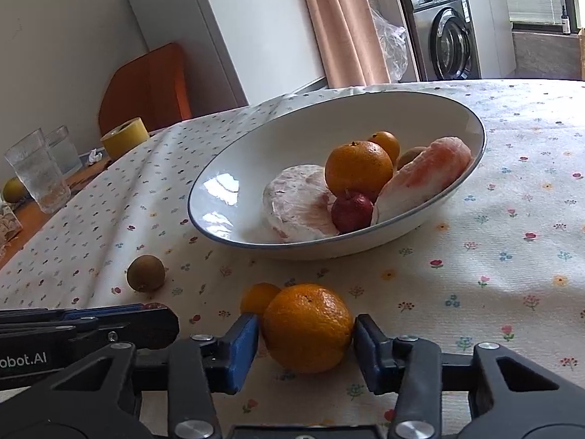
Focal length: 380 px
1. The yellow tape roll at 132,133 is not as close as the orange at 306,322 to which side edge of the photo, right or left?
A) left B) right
B
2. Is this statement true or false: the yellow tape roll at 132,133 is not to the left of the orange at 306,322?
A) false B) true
A
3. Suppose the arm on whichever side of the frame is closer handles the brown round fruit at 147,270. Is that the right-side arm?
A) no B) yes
A
